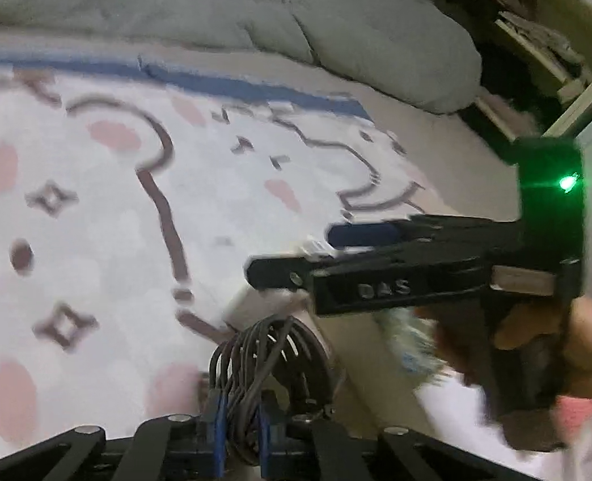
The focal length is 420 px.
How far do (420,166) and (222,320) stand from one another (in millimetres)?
571

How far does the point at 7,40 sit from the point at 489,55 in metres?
1.48

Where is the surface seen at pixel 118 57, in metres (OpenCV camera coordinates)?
(-0.204, -0.229, 0.448)

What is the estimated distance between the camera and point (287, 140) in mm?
492

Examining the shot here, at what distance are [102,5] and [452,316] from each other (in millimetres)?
554

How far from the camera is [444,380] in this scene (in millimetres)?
362

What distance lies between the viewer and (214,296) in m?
0.28

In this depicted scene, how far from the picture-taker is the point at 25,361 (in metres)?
0.18

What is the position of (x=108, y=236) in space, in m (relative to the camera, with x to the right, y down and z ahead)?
(-0.125, -0.005, 0.266)

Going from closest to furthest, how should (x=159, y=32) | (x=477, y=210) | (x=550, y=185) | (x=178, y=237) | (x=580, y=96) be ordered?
(x=550, y=185)
(x=178, y=237)
(x=159, y=32)
(x=477, y=210)
(x=580, y=96)

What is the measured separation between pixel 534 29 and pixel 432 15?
1.173ft

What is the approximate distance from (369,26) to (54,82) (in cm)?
79.4

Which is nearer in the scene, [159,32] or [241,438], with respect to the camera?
[241,438]

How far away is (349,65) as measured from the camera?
84.0cm

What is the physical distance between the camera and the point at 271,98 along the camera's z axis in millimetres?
561

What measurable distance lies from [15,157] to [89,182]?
0.203 ft

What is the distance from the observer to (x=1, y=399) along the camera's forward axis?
0.16m

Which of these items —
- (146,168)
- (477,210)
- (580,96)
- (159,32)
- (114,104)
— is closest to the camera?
(146,168)

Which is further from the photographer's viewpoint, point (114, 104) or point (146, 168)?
point (114, 104)

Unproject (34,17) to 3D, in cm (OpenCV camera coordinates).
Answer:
(-31.1, -29.7, 40.7)

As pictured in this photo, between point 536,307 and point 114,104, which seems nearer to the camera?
point 536,307

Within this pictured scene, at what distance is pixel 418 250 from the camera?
0.658 feet

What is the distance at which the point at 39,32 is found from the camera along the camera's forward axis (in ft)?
1.37
